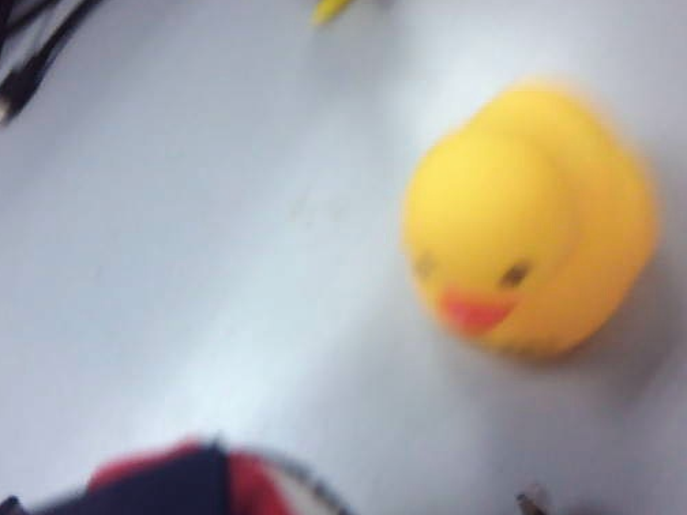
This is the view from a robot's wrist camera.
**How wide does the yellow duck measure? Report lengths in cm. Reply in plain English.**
Roughly 4.6 cm.

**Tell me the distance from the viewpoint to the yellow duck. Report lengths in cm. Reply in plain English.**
I'd say 9.1 cm.

